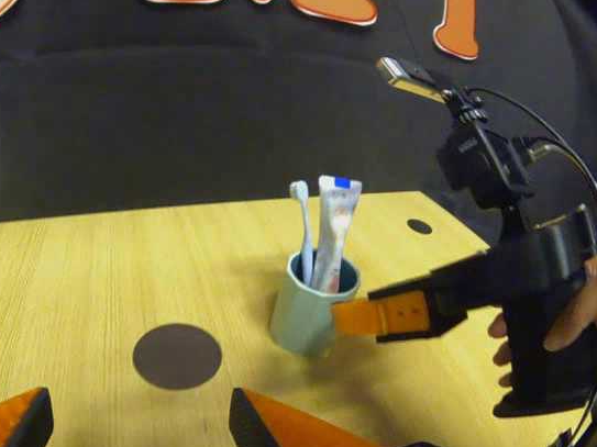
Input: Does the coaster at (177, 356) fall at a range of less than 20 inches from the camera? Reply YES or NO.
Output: YES
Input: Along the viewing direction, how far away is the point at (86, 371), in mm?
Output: ~265 millimeters
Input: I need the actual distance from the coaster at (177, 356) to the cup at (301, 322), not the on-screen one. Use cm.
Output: ~13.0 centimeters
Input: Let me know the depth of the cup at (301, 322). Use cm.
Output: ~33.5 centimeters
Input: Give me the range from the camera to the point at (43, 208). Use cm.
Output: ~44.6 centimeters
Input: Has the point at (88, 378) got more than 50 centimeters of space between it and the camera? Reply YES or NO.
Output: NO
